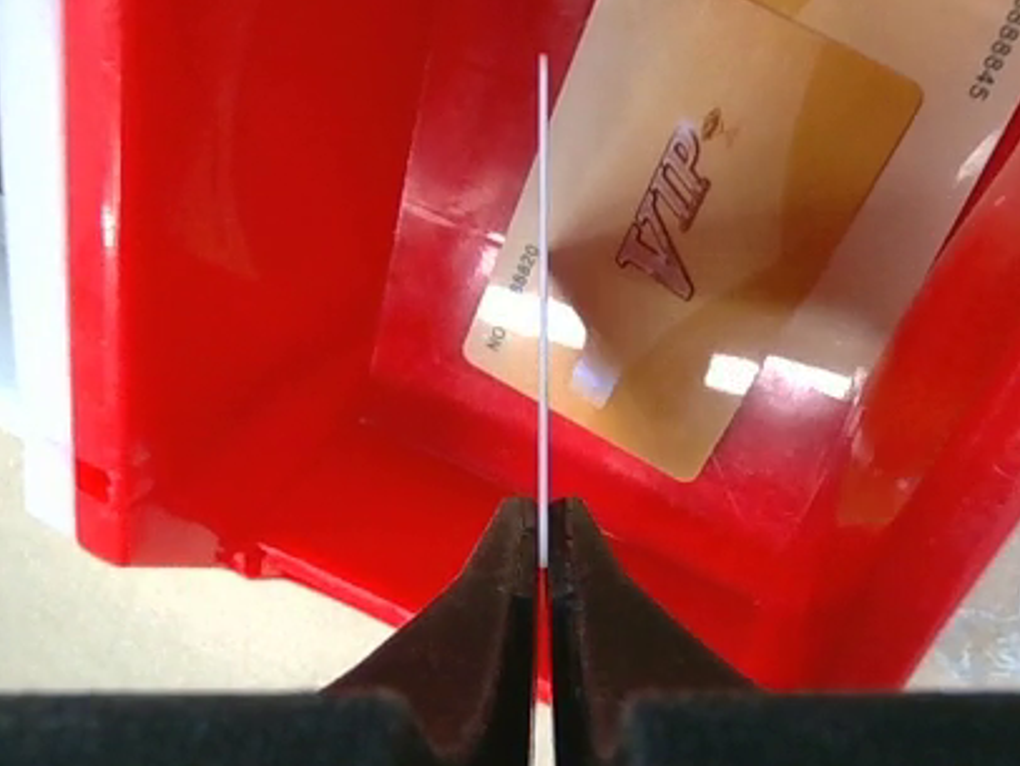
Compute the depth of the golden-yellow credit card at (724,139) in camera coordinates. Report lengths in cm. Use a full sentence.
The golden-yellow credit card at (724,139) sits 16 centimeters from the camera.
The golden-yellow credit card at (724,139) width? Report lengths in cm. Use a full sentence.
The width across the golden-yellow credit card at (724,139) works out to 5 centimeters.
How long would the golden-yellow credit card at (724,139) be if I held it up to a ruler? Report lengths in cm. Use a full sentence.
At full length, the golden-yellow credit card at (724,139) measures close to 8 centimeters.
